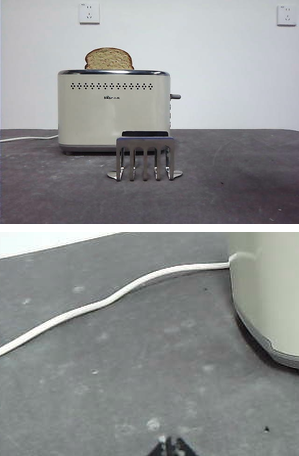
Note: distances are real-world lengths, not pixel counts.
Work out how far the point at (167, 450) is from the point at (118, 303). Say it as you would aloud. Thirty-eight centimetres.
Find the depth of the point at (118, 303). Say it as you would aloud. Fifty centimetres.
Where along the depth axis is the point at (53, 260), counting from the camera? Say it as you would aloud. Sixty-seven centimetres.
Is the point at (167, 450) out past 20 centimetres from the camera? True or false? False.
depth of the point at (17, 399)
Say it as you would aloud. Thirty-seven centimetres.
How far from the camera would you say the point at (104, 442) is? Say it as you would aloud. Thirty-one centimetres.
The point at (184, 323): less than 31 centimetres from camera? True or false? False.
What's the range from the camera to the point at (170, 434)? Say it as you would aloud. Thirty-one centimetres.
